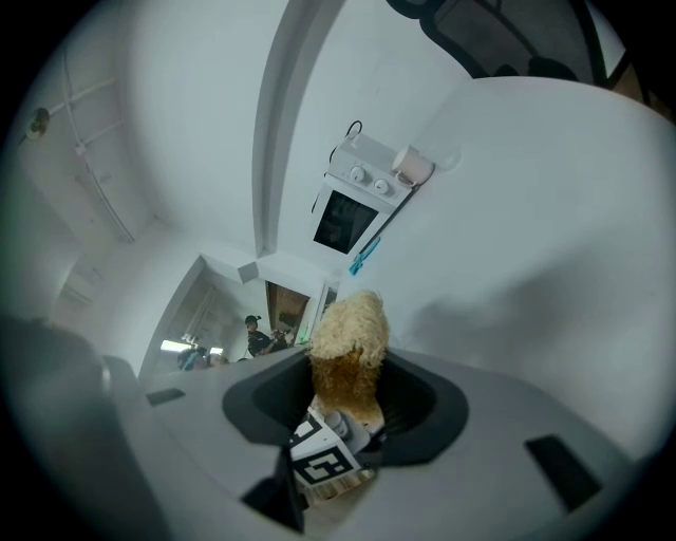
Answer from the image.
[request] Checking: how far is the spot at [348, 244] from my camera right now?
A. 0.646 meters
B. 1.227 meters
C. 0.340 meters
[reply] A. 0.646 meters
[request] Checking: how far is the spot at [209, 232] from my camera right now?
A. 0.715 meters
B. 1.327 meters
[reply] B. 1.327 meters
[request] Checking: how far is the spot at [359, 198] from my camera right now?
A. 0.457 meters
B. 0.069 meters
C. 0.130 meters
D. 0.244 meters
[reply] A. 0.457 meters
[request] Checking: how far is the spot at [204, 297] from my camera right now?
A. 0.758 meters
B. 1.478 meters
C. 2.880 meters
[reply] C. 2.880 meters
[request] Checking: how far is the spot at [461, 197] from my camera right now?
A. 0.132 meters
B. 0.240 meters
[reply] B. 0.240 meters
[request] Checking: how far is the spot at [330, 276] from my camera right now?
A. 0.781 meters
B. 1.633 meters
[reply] B. 1.633 meters
